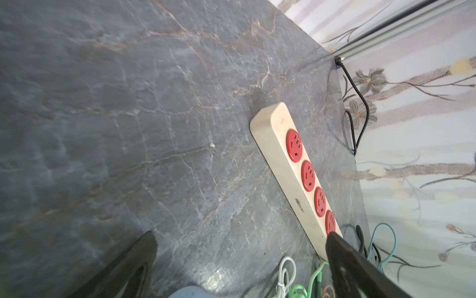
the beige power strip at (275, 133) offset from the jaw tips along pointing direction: 3.7 in.
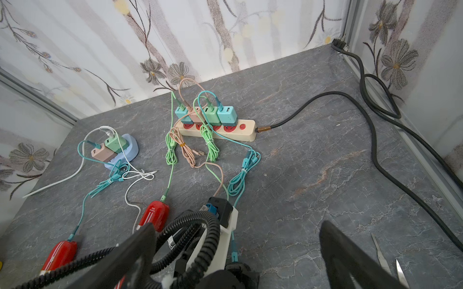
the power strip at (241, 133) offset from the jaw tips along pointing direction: 12.4 in.
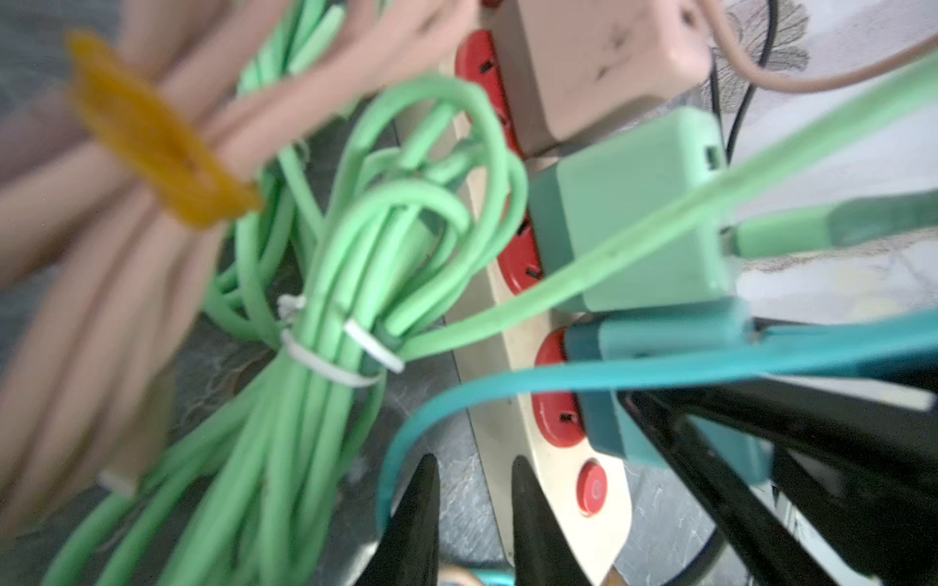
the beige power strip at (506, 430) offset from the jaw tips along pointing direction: 0.5 in.
